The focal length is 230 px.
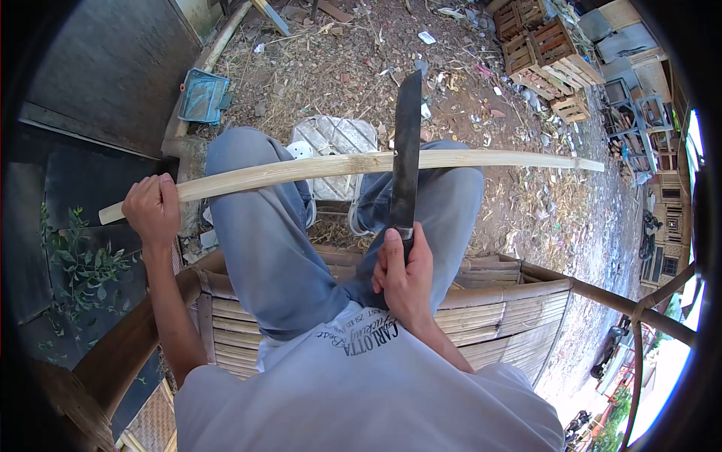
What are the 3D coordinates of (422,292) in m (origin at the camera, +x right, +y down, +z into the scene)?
(0.072, 0.079, 0.246)

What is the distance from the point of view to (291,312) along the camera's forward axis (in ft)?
1.035

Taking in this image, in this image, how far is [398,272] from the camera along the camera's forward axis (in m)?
0.243

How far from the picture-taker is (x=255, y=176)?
0.226 meters

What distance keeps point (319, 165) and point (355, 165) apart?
3.9 cm

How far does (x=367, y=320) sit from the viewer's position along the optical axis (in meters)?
0.306

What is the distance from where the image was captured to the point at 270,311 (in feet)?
0.950

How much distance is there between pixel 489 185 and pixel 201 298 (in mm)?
1567

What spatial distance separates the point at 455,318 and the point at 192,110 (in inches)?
60.06

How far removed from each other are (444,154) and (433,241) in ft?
0.392

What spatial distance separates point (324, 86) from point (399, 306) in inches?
48.40

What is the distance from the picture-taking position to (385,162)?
0.254 meters

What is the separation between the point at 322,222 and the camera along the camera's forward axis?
1119mm

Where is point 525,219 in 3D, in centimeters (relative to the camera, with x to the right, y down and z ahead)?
(123.1, -2.1, 137.2)

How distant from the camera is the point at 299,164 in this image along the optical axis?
0.773 ft

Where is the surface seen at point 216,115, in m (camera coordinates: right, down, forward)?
(-0.775, -0.587, 0.995)

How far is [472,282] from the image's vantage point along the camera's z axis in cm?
102.8

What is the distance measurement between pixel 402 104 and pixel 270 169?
0.534ft
